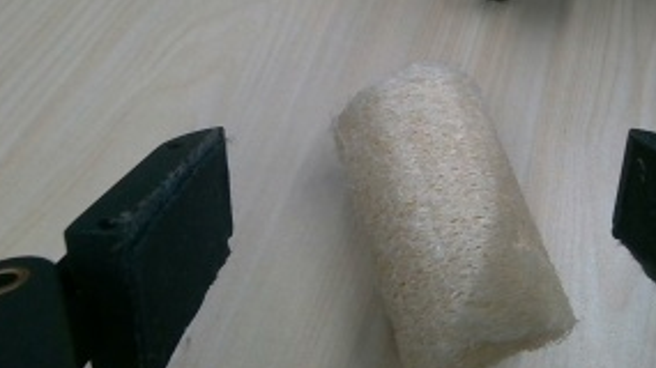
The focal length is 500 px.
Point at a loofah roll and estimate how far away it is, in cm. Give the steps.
Pixel: (449, 219)
Edge pixels: (393, 77), (496, 363)
Apparent size = √((496 - 393)² + (363 - 77)²) = 304 px
Actual size ≈ 7.9 cm
Distance = focal length × actual size / apparent size = 500 × 7.9 / 304 = 13.0 cm
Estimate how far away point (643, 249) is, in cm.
9.0
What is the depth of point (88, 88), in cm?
19.9
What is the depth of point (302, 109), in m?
0.198
